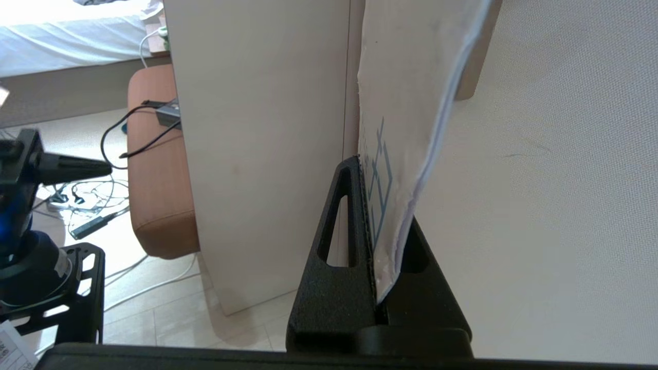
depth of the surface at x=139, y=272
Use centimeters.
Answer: 117.1 centimeters, roughly.
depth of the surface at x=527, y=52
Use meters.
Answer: The depth is 0.248 meters.
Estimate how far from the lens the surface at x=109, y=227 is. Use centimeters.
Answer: That's 130.1 centimeters.
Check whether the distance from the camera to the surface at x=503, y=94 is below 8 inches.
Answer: no
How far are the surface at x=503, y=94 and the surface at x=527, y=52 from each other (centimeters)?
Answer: I get 3.6 centimeters.
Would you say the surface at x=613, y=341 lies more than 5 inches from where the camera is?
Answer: yes
